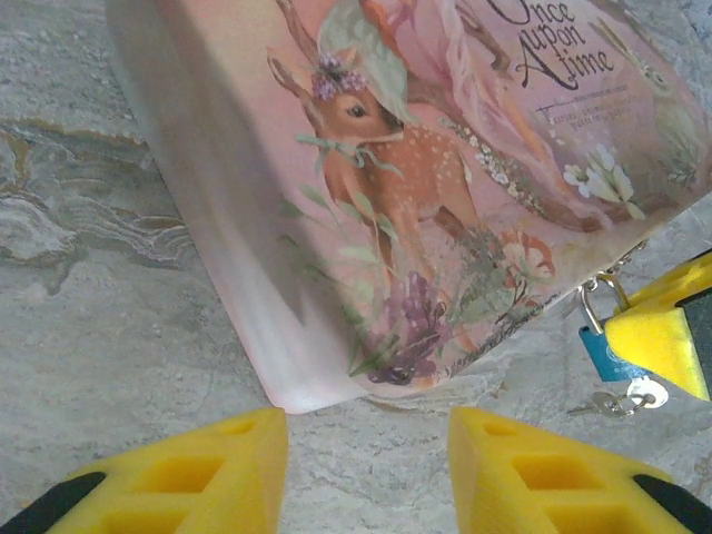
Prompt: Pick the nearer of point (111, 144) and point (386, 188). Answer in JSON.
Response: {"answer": "point (386, 188)"}

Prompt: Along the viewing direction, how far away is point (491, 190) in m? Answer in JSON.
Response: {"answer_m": 0.123}

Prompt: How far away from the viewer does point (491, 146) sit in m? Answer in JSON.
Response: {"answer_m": 0.131}

